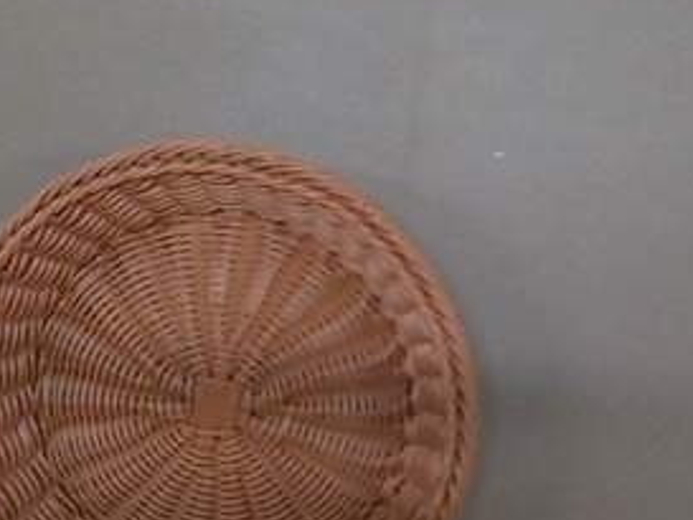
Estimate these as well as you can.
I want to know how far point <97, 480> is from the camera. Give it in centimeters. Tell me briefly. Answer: From where the picture was taken, point <97, 480> is about 57.9 centimeters away.
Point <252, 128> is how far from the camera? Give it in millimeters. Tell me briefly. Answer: The estimated depth of point <252, 128> from the camera is 573 millimeters.
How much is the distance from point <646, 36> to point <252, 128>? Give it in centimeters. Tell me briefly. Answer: The distance separating point <646, 36> and point <252, 128> is roughly 22.4 centimeters.
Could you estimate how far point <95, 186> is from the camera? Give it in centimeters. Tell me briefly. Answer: The z-distance from the camera to point <95, 186> is 52.4 centimeters.
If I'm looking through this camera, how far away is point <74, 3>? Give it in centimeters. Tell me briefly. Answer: In camera coordinates, point <74, 3> has a depth of 57.6 centimeters.
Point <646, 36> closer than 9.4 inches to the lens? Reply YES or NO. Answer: NO
